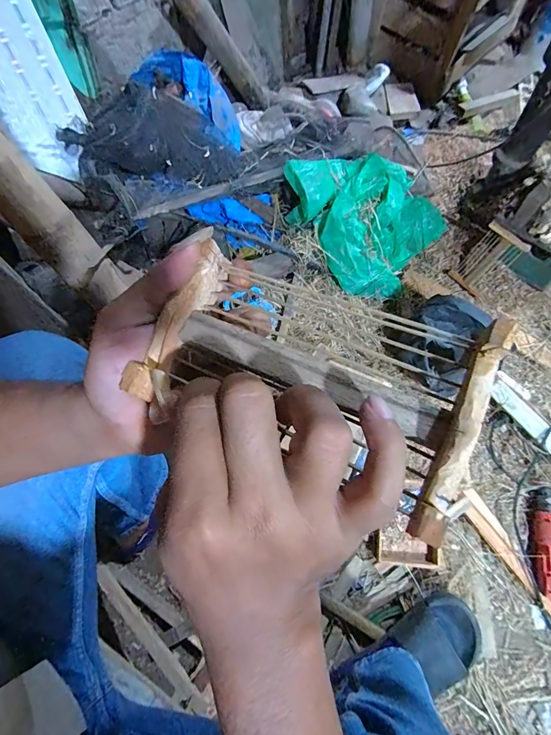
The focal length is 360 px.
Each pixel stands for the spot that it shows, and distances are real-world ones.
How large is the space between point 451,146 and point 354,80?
0.452 m

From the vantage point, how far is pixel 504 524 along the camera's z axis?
2.442 feet

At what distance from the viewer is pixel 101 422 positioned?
0.205 m

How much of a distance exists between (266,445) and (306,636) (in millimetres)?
102

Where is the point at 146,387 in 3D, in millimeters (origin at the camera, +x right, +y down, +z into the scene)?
(-70, 11, 195)

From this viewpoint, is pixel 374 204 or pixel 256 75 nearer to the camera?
pixel 374 204

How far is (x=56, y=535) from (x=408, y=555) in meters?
0.604

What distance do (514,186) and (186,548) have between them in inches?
41.41

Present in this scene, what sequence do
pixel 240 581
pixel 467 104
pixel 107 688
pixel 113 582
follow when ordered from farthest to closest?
1. pixel 467 104
2. pixel 113 582
3. pixel 107 688
4. pixel 240 581

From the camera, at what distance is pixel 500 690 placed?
0.643 meters

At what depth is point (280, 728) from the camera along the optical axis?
0.158 meters

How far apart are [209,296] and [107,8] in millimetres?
1163

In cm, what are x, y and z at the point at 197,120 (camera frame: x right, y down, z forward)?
(-18.9, -60.0, 88.0)

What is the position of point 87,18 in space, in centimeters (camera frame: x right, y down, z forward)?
(-46.1, -85.5, 88.9)

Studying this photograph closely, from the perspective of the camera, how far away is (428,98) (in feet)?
4.222

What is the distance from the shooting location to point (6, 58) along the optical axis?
722 mm

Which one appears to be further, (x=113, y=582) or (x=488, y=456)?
(x=488, y=456)

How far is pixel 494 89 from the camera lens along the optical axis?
1271 mm

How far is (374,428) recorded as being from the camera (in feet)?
0.467

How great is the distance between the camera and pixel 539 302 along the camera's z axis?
90.1 centimetres

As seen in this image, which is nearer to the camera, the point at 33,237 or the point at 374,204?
the point at 33,237

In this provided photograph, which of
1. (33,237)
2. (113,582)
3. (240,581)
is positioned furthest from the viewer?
(113,582)

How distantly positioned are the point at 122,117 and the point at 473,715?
1.306 metres
